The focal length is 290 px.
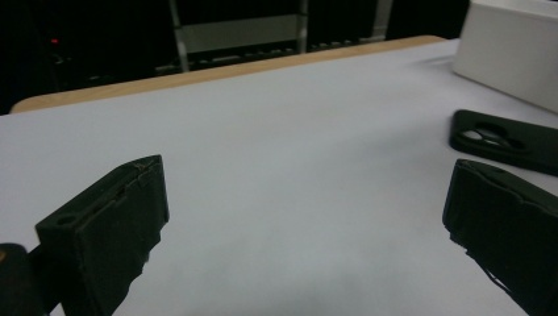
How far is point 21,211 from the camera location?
0.212 m

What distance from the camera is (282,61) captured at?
51.9 centimetres

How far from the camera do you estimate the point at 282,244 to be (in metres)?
0.191

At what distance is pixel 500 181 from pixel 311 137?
219mm

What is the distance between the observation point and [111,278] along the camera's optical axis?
65 millimetres

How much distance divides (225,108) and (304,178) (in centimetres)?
14.7

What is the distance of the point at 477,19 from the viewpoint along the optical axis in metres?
0.369

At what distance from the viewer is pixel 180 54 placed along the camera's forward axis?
1.600m

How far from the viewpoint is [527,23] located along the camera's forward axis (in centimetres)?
32.5

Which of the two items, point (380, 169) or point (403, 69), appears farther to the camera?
point (403, 69)

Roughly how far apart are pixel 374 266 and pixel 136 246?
0.148 m

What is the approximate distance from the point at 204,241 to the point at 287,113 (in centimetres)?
18.3

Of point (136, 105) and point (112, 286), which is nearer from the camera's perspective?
point (112, 286)

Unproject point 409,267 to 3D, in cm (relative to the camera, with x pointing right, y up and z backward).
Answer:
(8.1, -6.8, -17.7)

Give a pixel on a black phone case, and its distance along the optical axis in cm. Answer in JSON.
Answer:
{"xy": [507, 137], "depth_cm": 27.2}

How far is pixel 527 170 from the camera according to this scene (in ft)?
0.820

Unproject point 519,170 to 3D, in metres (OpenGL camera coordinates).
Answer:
(0.212, -0.011, -0.250)

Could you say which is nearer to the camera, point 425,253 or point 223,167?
point 425,253
